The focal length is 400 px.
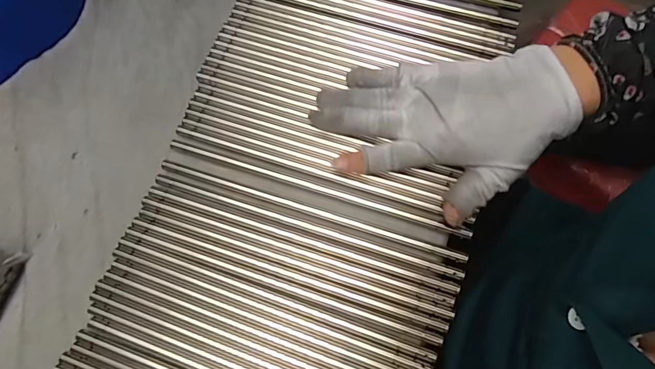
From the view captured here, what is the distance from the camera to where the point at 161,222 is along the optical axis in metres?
0.288

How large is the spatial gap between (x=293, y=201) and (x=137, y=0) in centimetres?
22.7

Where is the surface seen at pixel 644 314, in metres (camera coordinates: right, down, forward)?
(0.137, 0.056, 0.164)

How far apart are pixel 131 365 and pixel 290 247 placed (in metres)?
0.128

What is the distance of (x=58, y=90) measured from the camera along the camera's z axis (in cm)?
32.8

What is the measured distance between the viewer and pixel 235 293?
27.0cm

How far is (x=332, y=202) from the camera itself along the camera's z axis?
287mm

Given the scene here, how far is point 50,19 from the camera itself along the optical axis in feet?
1.077

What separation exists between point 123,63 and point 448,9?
271mm

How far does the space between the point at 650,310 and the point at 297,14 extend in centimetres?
30.5

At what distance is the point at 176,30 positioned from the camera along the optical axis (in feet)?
1.109

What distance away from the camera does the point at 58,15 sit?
0.332 metres

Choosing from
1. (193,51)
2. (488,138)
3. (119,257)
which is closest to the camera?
(488,138)

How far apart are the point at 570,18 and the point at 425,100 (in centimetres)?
50.9

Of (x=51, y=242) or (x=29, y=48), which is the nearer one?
(x=51, y=242)

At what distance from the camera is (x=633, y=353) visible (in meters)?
0.153

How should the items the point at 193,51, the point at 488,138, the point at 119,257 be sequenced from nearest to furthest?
the point at 488,138, the point at 119,257, the point at 193,51

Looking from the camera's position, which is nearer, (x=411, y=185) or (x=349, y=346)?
(x=349, y=346)

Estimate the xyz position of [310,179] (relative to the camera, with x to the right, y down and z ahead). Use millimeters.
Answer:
(-12, -3, 293)

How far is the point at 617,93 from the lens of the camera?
244mm

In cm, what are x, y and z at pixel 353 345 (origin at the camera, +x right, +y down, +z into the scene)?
(1.7, 10.5, 25.6)

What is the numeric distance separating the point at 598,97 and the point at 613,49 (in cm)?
2.9

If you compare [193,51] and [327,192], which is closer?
[327,192]
